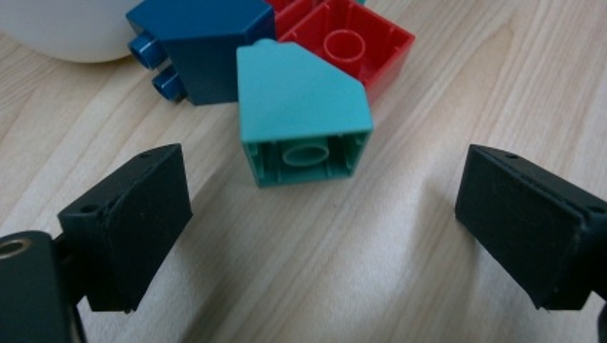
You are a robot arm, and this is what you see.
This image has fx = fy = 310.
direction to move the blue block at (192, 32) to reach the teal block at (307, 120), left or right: right
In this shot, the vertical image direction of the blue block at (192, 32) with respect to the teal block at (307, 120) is up.
